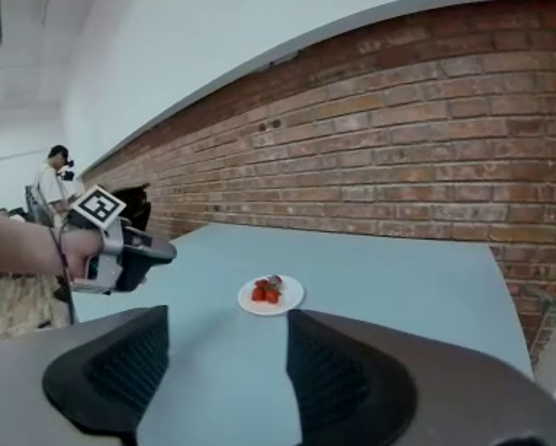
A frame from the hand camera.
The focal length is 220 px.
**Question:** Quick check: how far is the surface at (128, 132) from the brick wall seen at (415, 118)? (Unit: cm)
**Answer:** 164.3

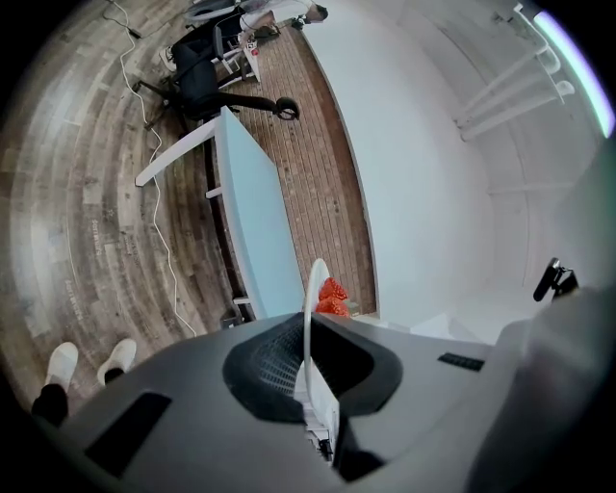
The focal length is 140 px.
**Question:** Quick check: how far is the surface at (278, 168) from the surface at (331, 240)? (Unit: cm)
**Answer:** 78.5

